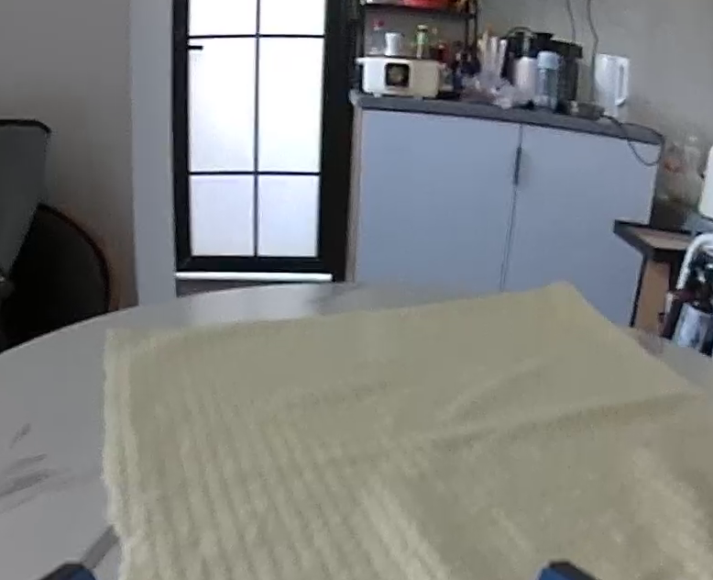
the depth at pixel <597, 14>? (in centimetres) 238.4
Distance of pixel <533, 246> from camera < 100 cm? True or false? False.
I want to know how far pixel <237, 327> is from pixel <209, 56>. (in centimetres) 227.0
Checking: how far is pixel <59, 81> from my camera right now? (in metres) 0.772
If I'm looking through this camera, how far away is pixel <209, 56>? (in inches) 96.2
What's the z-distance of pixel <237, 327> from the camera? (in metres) 0.426
